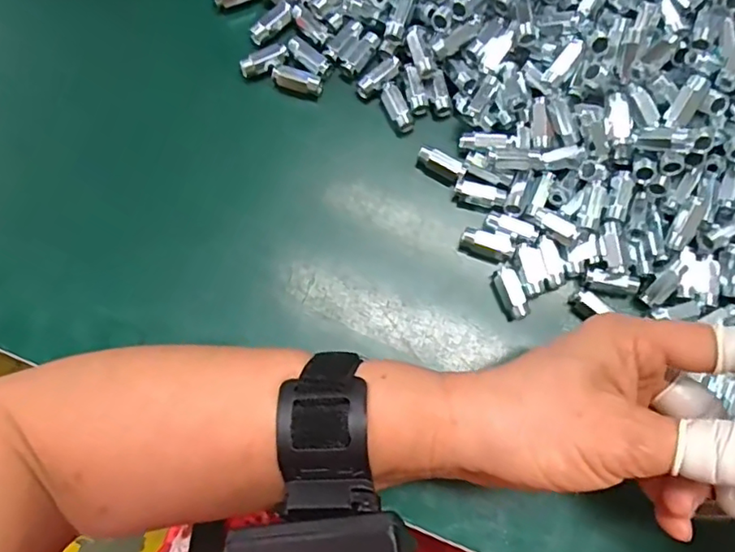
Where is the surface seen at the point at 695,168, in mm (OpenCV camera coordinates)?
(170, -56, 296)

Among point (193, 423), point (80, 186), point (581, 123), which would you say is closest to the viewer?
point (193, 423)

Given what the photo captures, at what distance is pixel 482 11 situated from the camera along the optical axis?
0.320 metres

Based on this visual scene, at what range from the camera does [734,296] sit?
0.954ft

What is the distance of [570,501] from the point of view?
10.89 inches

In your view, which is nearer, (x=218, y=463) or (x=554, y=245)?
(x=218, y=463)

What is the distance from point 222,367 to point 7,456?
0.268 ft

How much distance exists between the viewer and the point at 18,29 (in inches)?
15.66

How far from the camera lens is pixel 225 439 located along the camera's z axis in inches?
8.69

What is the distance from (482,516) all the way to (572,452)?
9.5 centimetres

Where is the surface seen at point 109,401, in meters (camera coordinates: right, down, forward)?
(-0.101, 0.049, 0.222)

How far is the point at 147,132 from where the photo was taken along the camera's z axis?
0.558 metres

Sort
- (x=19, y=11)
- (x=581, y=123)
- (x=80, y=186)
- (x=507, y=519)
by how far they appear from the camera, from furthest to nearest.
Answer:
1. (x=80, y=186)
2. (x=19, y=11)
3. (x=581, y=123)
4. (x=507, y=519)

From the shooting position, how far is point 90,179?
0.508 meters

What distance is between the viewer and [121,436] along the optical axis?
8.71 inches

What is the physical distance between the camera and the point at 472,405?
0.701 feet

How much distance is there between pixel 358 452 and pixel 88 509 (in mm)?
108

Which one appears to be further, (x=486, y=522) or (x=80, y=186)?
(x=80, y=186)

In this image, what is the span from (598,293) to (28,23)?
42.2 centimetres

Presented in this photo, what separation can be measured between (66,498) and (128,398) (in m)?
0.045

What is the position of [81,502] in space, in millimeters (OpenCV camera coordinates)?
(-111, 88, 221)

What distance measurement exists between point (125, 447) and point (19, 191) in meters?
0.302

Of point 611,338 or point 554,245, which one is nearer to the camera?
point 611,338
